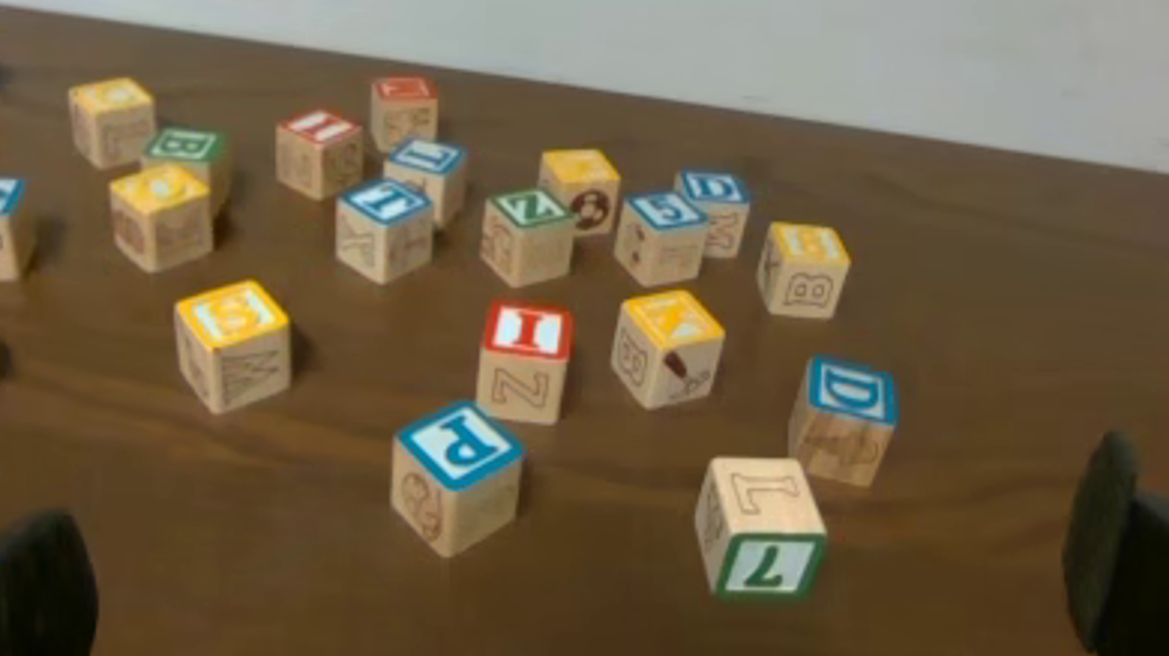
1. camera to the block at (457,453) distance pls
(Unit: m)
0.294m from the camera.
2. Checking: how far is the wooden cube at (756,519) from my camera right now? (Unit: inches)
Around 11.3in.
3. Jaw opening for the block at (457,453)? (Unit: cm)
Best guess: 4.2cm.
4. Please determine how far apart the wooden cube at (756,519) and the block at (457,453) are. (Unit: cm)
9.1cm
